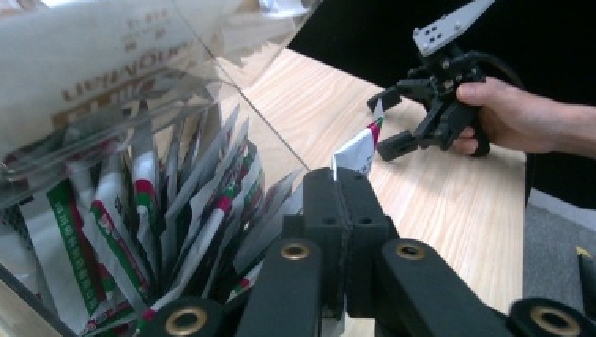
pixel [492, 282] distance from lens: 10.7 in.
point-to-point distance pixel [388, 188]–pixel [475, 178]: 4.5 in.
pixel [568, 285] camera depth: 47.1 in.
pixel [33, 115] depth (from camera): 2.8 in.
